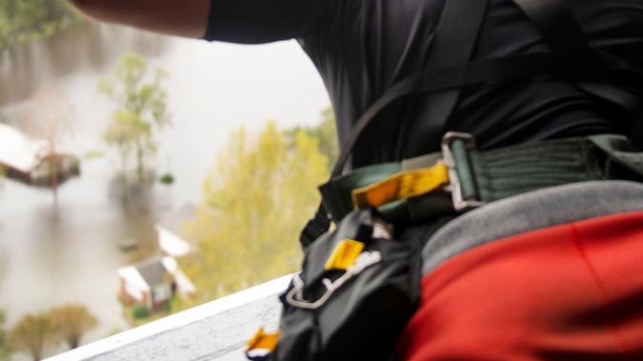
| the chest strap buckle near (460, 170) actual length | 0.09 m |
